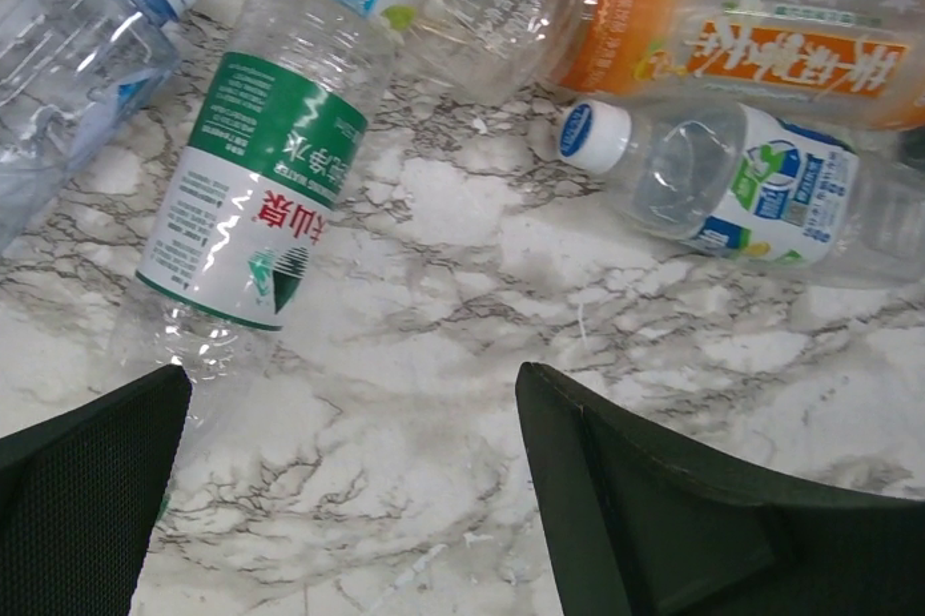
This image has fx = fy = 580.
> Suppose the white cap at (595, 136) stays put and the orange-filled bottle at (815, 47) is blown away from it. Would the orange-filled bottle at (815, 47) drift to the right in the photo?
yes
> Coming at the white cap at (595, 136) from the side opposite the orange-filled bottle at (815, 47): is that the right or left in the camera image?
left
